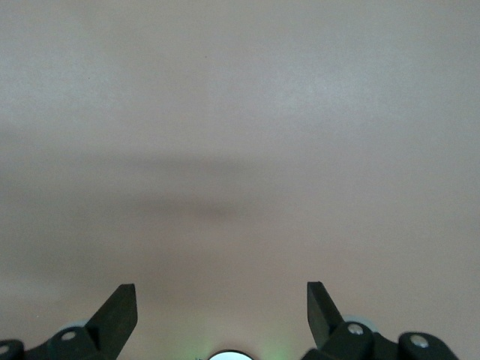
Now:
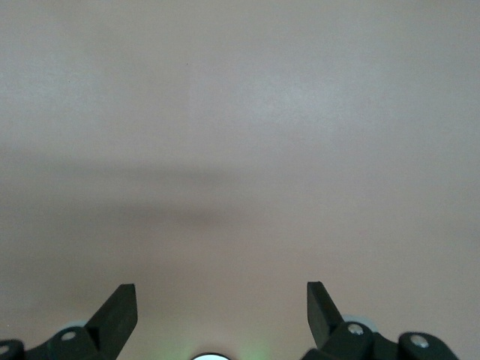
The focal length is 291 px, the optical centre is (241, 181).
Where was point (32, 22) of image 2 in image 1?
[51, 19]
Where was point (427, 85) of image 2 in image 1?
[466, 72]
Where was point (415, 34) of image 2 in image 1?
[454, 15]
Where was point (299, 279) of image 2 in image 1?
[322, 278]
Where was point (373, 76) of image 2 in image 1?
[404, 64]
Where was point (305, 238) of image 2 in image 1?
[329, 236]
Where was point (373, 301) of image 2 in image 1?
[401, 302]
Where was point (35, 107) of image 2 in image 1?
[56, 104]
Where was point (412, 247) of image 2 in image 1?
[444, 248]
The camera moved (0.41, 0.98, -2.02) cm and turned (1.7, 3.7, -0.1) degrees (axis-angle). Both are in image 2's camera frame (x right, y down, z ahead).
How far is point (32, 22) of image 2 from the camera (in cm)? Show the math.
Match in image 1: (51, 19)
Lens distortion: small
With the camera's turn undone = (51, 19) rotated by (-1.7, -3.7, 0.1) degrees = (27, 23)
Disparity in x = 27 - 32 = -5 px, too small to triangulate
Depth by eye: about 58.3 cm
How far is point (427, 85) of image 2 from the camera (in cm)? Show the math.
Match in image 1: (466, 72)
Lens distortion: small
With the camera's turn undone = (466, 72) rotated by (-1.7, -3.7, 0.1) degrees = (435, 87)
Disparity in x = 435 - 427 = 8 px, too small to triangulate
Depth by eye: about 58.1 cm
